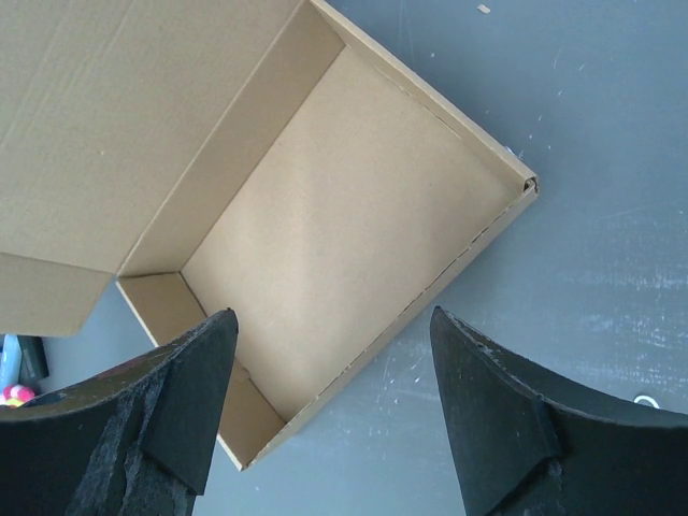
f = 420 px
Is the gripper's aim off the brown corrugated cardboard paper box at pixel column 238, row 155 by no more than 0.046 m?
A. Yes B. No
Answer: B. No
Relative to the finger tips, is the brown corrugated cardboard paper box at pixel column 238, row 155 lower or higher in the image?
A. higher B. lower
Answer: A. higher
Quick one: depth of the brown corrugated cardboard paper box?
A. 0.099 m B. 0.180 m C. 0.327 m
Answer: C. 0.327 m
